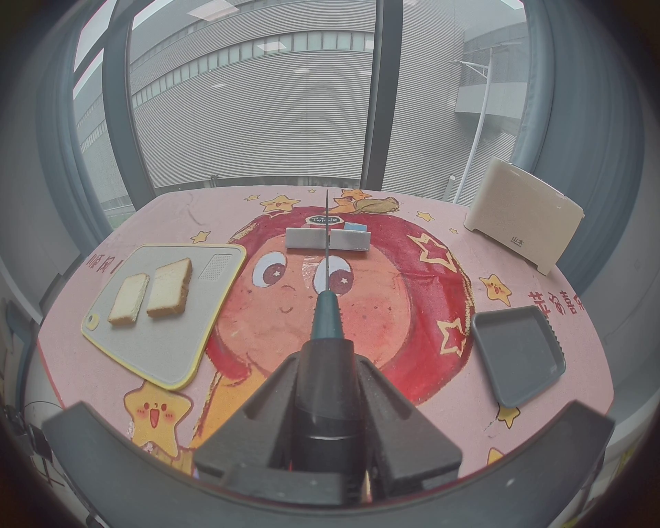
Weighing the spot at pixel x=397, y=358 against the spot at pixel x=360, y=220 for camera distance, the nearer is the spot at pixel x=397, y=358.
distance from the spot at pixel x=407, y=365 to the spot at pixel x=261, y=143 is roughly 96.9 cm
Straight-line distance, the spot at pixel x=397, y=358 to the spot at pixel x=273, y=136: 93.2 cm.
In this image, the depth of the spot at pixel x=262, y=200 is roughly 36.1 cm.
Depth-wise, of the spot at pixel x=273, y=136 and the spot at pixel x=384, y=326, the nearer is the spot at pixel x=384, y=326.
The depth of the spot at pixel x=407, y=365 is 13.7 cm.
